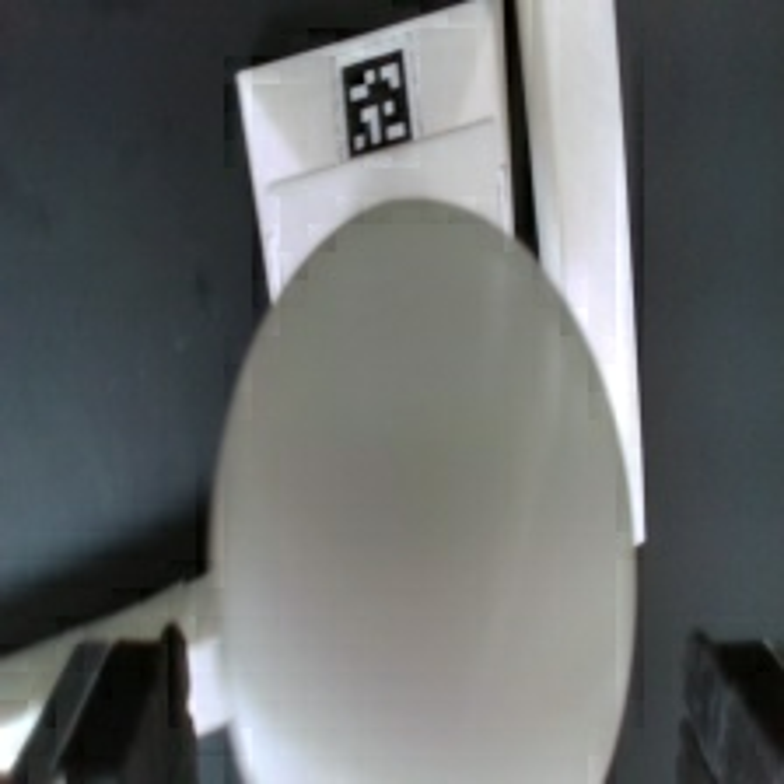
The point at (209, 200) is 0 millimetres above the table.
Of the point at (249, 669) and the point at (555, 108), the point at (249, 669) is higher.
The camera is 197 millimetres above the table.
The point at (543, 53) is 29 millimetres above the table.
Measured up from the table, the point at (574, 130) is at 29 millimetres.
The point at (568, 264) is 29 millimetres above the table.
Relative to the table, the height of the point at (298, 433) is 123 millimetres.
